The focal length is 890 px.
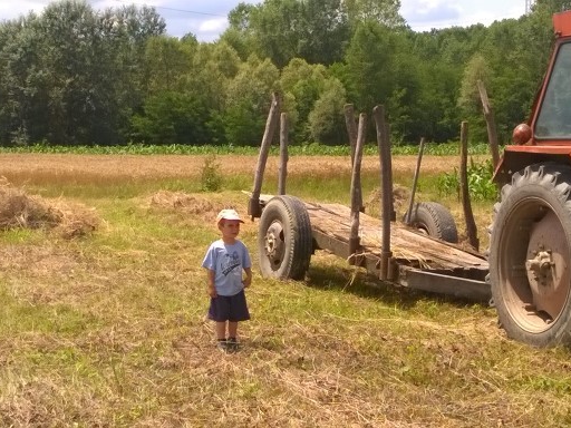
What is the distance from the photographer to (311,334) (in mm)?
6939

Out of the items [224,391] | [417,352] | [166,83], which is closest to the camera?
[224,391]

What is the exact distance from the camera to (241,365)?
6.00 m

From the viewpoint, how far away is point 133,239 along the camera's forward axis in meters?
13.2

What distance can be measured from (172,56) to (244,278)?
7105 cm

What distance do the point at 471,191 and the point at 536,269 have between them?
531 inches

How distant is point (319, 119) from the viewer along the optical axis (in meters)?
59.3

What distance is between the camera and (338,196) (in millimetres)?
21392

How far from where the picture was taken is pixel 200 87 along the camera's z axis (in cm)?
7132

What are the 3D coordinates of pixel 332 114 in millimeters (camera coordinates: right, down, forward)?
(3227, -6806, 60500)

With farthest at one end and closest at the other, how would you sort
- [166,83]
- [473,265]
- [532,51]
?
[166,83] → [532,51] → [473,265]

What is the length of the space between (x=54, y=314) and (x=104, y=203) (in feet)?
40.4

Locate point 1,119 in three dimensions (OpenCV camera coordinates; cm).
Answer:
(-1891, -628, 5845)

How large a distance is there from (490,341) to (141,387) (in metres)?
2.79

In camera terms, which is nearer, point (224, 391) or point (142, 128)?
point (224, 391)

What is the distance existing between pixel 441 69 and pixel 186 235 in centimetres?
6120

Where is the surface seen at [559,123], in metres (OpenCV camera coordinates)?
(2.03, -0.67, 6.62)

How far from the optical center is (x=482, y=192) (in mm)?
19467

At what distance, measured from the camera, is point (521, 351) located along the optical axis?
6362mm

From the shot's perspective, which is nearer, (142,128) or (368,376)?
(368,376)

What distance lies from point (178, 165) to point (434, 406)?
30.8 metres

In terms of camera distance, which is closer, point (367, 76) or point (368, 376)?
point (368, 376)

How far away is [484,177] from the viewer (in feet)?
66.0
